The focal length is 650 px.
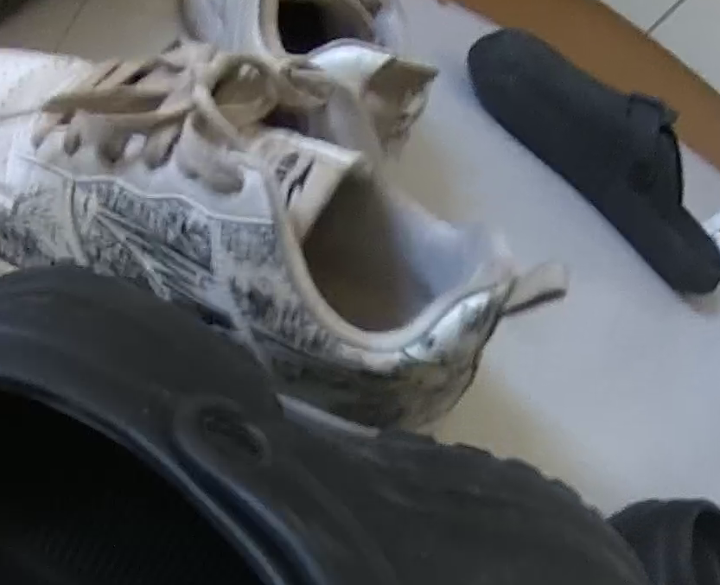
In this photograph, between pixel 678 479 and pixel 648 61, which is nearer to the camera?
pixel 678 479

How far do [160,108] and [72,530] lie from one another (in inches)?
5.50

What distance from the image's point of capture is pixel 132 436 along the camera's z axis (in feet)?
0.327

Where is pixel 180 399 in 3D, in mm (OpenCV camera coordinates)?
(-32, 18, 109)

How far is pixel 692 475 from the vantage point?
0.400m

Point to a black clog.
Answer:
(196, 482)

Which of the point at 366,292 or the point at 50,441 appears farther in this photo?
the point at 366,292

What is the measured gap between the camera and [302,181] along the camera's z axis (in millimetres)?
217

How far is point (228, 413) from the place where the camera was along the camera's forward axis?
0.362 ft

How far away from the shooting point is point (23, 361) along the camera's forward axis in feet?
0.353

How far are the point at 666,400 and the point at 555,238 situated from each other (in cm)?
14.6

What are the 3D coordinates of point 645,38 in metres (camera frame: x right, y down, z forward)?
(0.314, -0.305, 0.633)

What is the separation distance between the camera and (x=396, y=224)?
0.259m

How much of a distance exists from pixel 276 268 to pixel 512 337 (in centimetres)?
21.5

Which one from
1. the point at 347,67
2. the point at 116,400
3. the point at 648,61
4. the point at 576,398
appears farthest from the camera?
the point at 648,61

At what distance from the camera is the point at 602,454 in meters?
0.362

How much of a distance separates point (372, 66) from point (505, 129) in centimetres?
28.1

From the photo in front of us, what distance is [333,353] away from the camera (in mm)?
207
